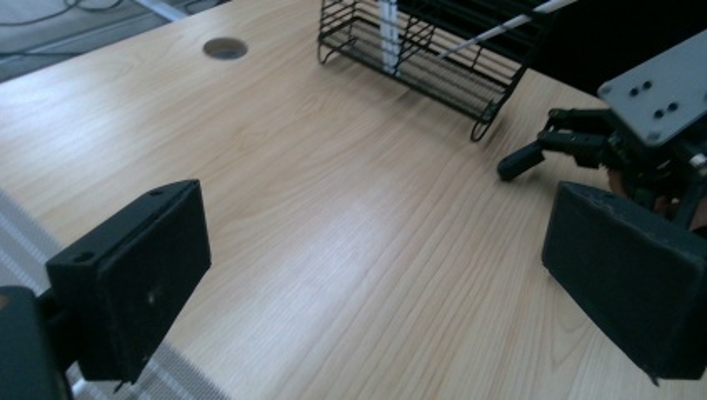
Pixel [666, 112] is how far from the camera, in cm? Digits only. 21.2
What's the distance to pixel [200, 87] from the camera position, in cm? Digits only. 36.0
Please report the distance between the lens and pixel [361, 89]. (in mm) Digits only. 393
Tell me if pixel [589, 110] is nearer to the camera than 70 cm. Yes.
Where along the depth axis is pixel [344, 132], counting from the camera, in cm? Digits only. 34.5
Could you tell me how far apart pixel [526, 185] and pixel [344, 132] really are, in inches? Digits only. 6.9
